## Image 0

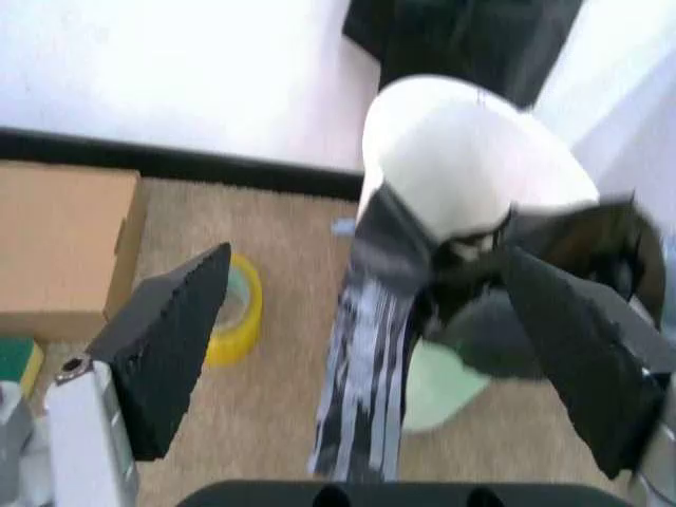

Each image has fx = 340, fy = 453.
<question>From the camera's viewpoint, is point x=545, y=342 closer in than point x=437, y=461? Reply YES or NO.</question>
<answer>YES</answer>
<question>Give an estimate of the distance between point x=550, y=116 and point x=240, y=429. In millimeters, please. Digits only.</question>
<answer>572</answer>
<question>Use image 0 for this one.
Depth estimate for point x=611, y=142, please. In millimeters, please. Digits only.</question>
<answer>570</answer>
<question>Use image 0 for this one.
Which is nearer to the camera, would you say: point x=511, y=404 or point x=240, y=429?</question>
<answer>point x=240, y=429</answer>
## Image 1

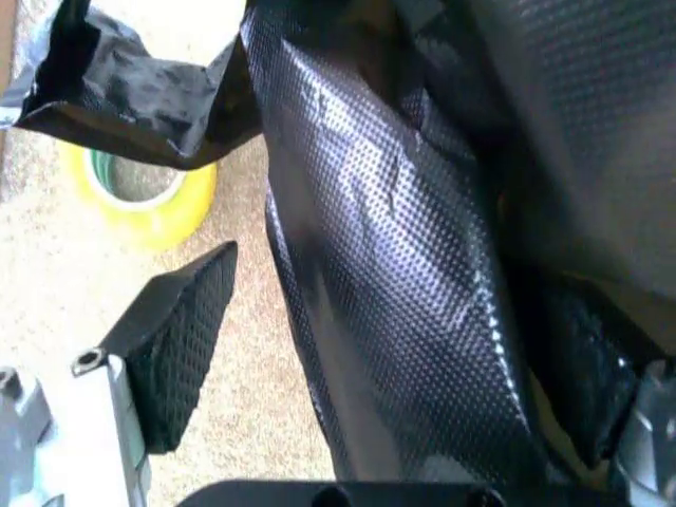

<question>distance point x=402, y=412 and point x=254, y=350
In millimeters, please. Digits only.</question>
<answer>256</answer>
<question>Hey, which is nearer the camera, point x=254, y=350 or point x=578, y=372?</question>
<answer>point x=578, y=372</answer>
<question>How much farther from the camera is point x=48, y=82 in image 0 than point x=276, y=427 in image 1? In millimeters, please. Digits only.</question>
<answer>131</answer>
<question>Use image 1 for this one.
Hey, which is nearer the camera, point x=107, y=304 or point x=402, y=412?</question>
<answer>point x=402, y=412</answer>
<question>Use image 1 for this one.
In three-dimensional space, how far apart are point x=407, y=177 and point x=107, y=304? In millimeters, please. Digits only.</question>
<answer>323</answer>
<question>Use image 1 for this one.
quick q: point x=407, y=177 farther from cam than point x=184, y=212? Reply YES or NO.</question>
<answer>NO</answer>
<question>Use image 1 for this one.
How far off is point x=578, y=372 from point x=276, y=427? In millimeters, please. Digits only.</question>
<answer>281</answer>
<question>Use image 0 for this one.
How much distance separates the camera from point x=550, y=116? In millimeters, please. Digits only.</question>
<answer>535</answer>
